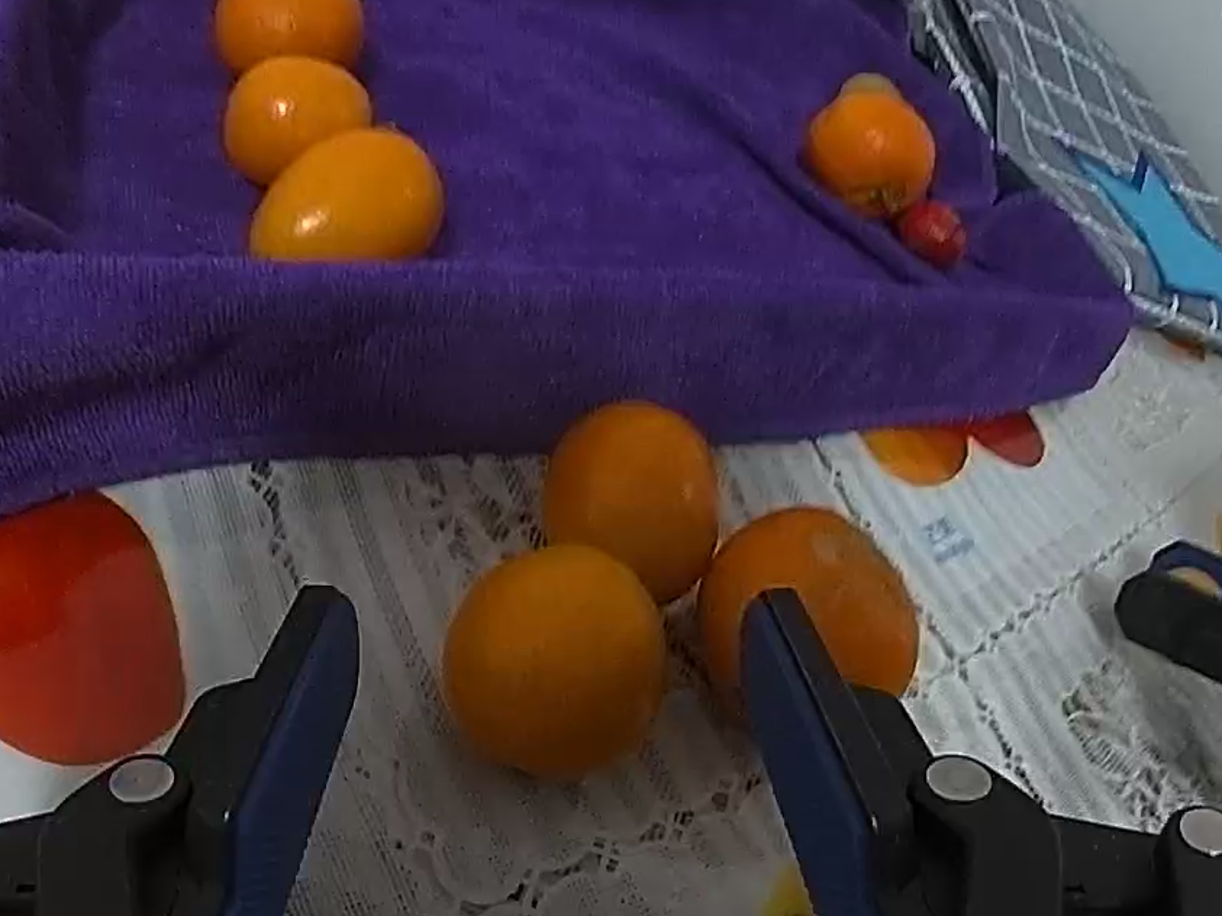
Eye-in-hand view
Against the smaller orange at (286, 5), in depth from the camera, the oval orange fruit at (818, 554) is closer.
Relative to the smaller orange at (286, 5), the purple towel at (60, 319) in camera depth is closer.
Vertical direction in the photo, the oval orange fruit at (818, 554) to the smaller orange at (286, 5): up.
